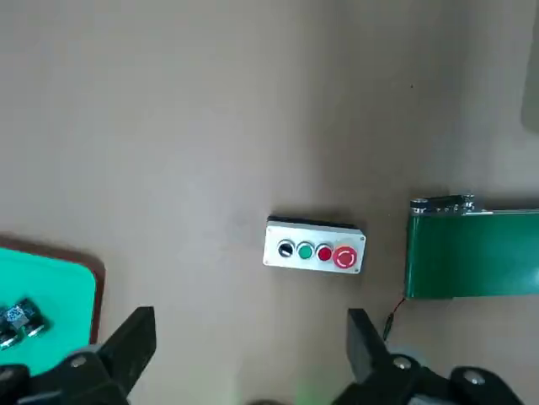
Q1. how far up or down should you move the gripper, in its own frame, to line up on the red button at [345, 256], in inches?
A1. down by 3.2 in

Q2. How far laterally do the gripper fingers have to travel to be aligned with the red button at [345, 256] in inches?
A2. right by 5.0 in

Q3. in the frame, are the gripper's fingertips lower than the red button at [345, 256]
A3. yes

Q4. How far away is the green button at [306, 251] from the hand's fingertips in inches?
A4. about 15.7 in

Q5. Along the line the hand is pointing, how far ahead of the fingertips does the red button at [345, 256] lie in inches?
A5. about 15.0 in

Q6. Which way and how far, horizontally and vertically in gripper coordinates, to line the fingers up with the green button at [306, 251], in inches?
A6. right by 2.4 in, down by 2.8 in

